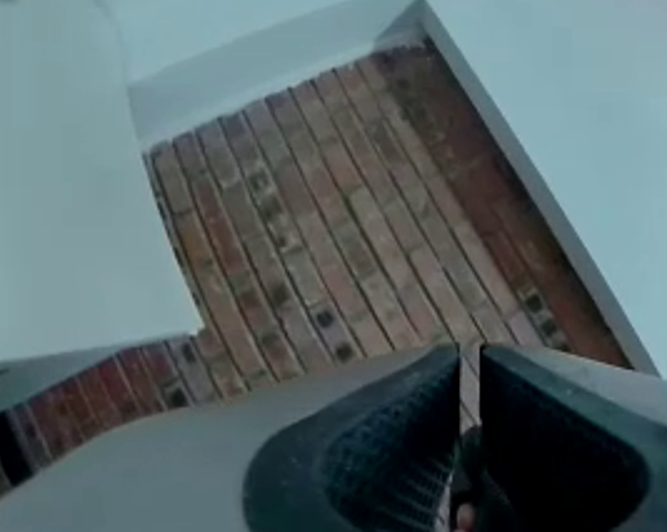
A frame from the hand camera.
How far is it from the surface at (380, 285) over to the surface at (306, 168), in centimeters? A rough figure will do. Roughly 29 centimeters
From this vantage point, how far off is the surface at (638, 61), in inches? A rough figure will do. Roughly 24 inches
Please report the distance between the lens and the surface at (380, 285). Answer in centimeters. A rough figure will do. Roughly 78 centimeters
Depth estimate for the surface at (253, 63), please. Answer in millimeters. Roughly 719 millimeters
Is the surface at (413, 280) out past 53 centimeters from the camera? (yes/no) Yes
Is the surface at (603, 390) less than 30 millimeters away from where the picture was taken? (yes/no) No
